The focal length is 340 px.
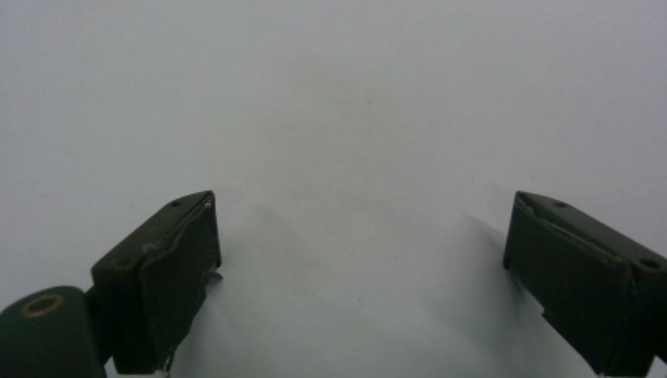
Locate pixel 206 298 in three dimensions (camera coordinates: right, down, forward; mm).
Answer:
(-36, 31, 98)

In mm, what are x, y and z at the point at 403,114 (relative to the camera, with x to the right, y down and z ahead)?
(26, -28, 126)

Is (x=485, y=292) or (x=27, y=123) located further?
(x=27, y=123)

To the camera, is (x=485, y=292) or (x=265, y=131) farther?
(x=265, y=131)

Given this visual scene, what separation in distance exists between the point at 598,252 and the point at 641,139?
0.091m

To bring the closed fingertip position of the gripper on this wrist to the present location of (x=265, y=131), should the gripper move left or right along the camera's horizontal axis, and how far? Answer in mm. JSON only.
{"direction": "left", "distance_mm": 33}

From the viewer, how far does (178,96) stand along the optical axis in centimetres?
13.0

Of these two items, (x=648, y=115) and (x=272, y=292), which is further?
(x=648, y=115)

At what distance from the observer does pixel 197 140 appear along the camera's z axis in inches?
4.77

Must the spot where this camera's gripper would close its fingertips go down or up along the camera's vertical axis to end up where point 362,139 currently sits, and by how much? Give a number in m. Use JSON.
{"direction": "up", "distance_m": 0.026}

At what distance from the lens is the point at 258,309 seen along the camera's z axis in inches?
3.77

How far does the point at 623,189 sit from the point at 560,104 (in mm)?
38

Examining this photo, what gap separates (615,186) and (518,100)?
4.4cm

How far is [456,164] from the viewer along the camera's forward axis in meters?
0.117

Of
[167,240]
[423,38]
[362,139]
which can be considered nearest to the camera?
[167,240]

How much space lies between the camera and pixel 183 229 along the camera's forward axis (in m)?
0.073

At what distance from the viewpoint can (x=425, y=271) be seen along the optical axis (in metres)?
0.100

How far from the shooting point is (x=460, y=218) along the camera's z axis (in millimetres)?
108

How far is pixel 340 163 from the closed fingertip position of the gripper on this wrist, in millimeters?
19

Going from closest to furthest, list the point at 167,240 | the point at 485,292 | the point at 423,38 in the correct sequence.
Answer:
the point at 167,240 < the point at 485,292 < the point at 423,38

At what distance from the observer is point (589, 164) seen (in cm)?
11.7

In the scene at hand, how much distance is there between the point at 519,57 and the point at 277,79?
0.329 feet

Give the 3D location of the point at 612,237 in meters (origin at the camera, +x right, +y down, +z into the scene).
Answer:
(0.055, 0.009, 0.067)

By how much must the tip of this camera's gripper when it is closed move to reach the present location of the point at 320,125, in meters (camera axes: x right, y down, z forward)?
(-0.013, -0.032, 0.012)

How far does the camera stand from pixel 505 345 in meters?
0.091

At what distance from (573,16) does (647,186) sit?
0.087m

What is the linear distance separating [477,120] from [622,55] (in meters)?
0.076
